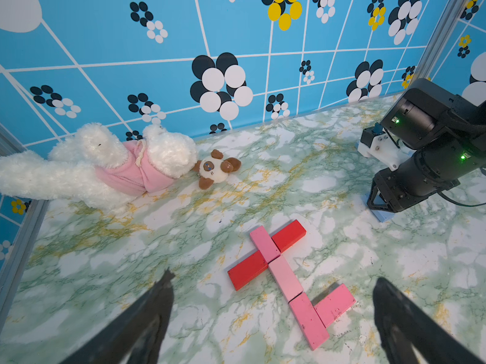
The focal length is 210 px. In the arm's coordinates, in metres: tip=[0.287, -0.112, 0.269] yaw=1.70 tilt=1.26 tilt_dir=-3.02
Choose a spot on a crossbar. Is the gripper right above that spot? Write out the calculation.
Crossbar: at (289, 235)
Spot straight below the gripper: (265, 357)
Gap right in the picture ~ 0.043 m
Gap up in the picture ~ 0.160 m
Picture right, in the arm's axes = (cos(yaw), sin(yaw)) = (cos(1.70), sin(1.70)) = (-0.129, 0.992)
Picture up, in the arm's axes = (-sin(yaw), cos(yaw)) = (-0.992, -0.129)
Move = gap right * picture right + gap up * picture up = 0.043 * (-0.129, 0.992) + 0.160 * (-0.992, -0.129) = (-0.164, 0.022) m
New position = tip + move = (0.287, -0.112) + (-0.164, 0.022) = (0.123, -0.090) m
Distance to move = sqrt((-0.164)**2 + 0.022**2) = 0.165 m
Lined up (within 0.02 m)? 0.165 >= 0.02, so no
